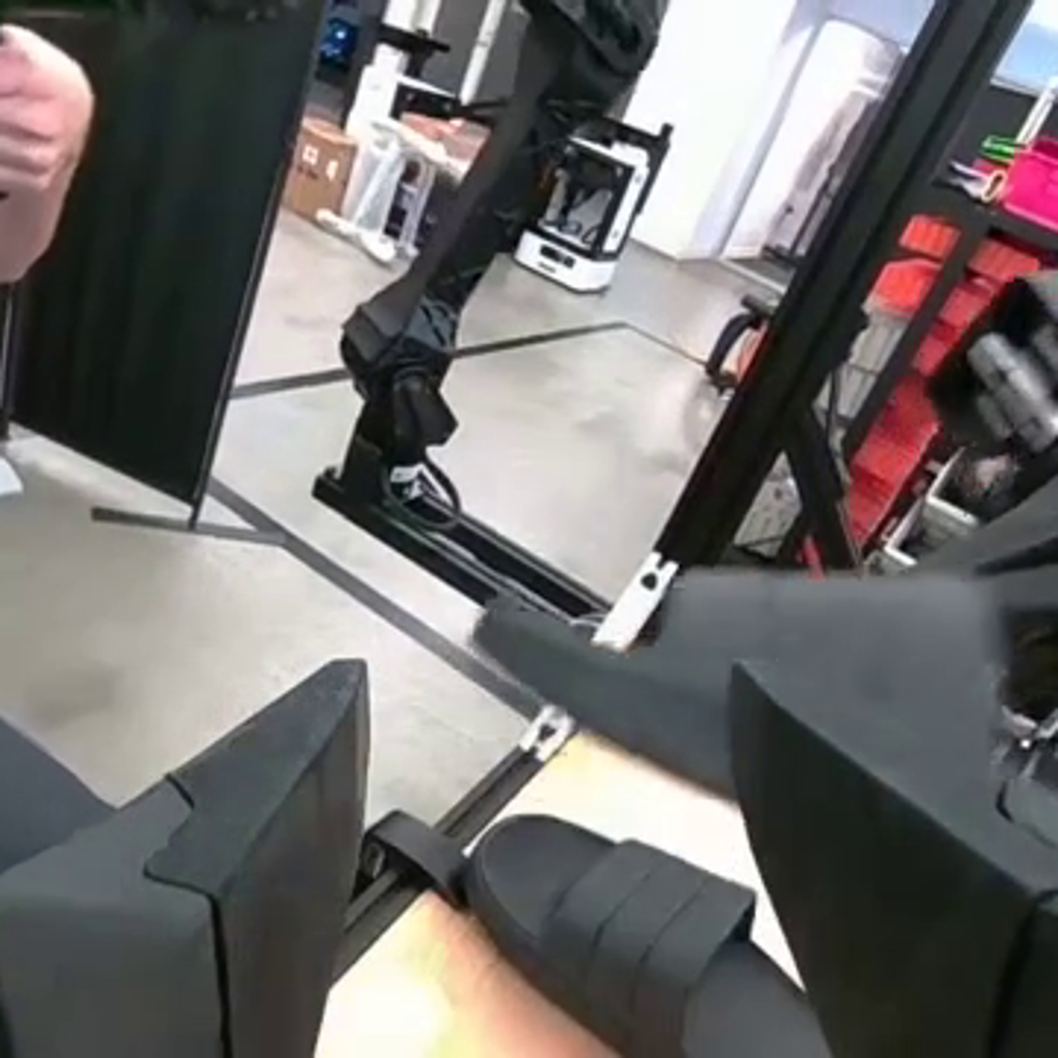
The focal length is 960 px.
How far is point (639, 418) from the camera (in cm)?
386.2
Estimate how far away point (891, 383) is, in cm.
241.8
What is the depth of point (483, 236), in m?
0.636
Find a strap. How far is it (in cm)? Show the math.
Position in the image: (648, 912)
Endpoints: (568, 894), (700, 975)
Span in the image = √((700 - 568)² + (975 - 894)²) = 155 px
True span ≈ 6.5 cm
Depth = focal length · true span / span in the image = 960 · 6.5 / 155 = 40.3 cm
